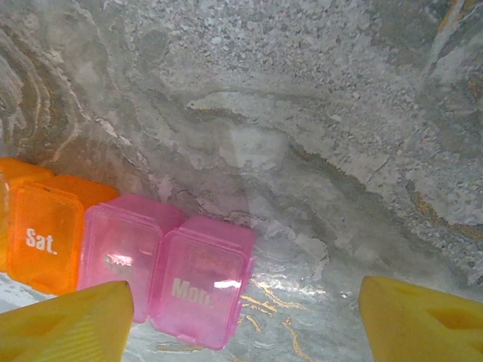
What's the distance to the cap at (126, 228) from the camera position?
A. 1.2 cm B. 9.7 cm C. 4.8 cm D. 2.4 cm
B

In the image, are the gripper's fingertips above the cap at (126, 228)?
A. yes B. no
B

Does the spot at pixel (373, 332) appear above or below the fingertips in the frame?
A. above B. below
B

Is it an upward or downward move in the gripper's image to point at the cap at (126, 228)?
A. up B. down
A

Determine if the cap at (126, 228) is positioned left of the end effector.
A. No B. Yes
B

